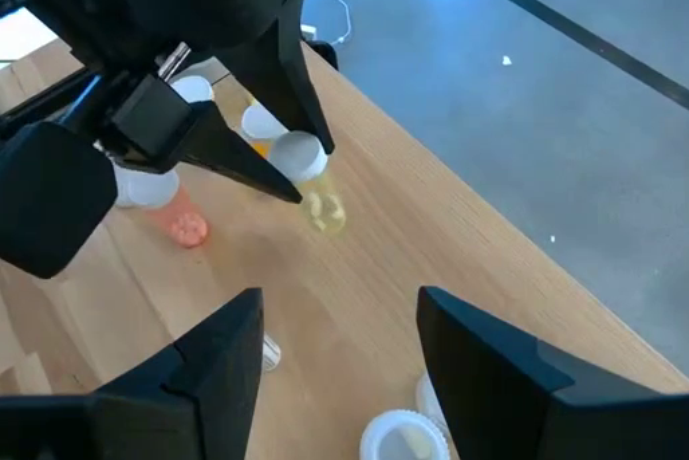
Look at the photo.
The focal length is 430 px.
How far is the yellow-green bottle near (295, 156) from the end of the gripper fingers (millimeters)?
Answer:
111 millimeters
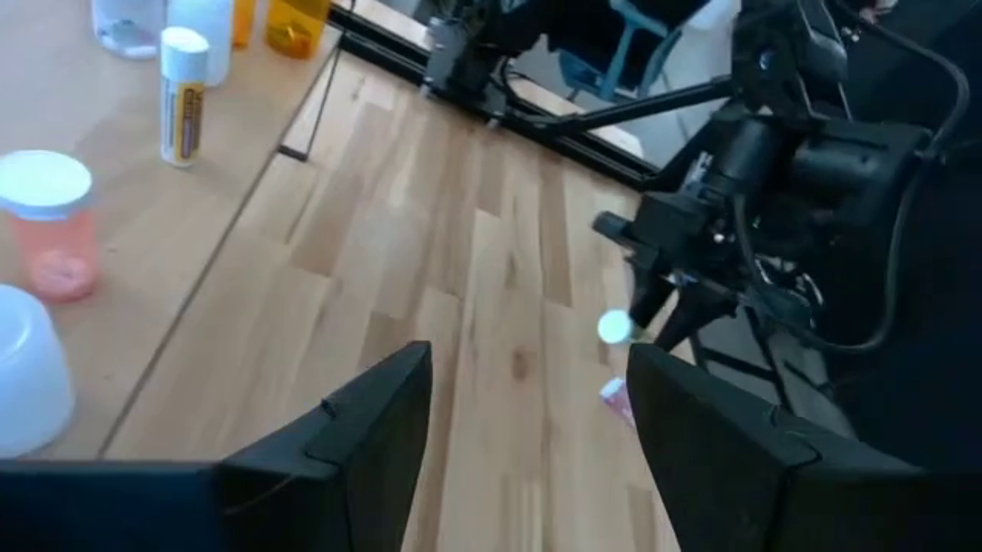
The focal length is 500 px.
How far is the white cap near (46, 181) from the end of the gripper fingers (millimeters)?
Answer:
179 millimeters
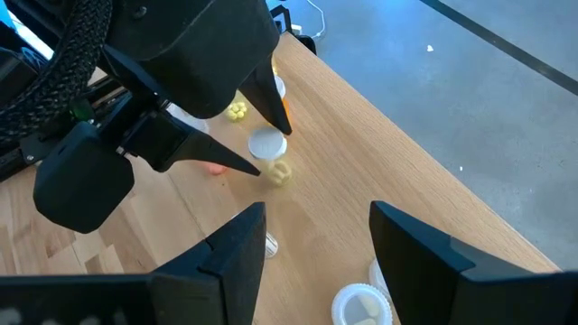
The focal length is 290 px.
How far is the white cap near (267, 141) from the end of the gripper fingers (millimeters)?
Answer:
105 millimeters
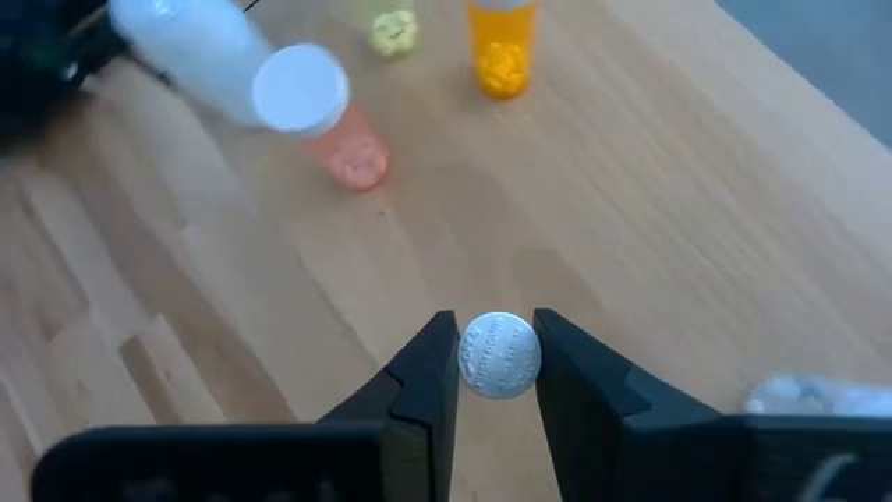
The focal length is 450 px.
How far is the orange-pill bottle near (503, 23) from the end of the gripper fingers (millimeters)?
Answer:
94 millimeters
